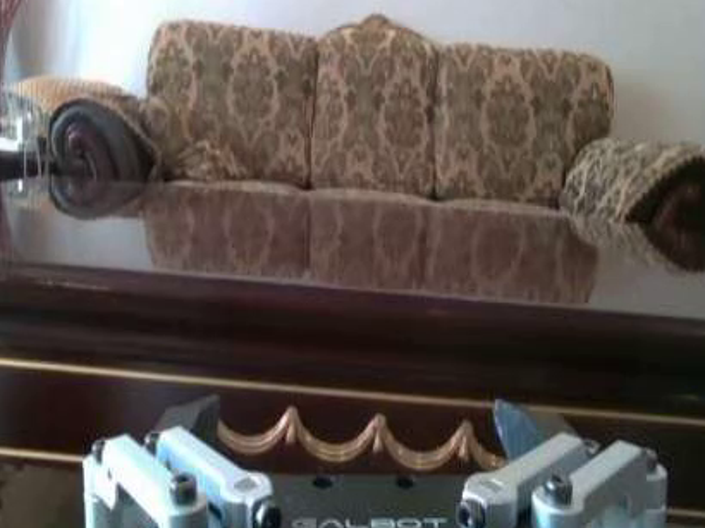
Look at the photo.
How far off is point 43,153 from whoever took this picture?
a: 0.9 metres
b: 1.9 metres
b
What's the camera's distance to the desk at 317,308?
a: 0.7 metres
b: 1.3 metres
a
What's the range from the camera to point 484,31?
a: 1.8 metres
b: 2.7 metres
b
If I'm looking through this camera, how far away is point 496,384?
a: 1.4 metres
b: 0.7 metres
b
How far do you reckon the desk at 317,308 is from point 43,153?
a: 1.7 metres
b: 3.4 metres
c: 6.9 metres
a
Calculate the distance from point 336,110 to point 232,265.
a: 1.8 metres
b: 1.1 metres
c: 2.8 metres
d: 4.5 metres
a
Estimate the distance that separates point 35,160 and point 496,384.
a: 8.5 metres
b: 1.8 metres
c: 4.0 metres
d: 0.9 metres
b
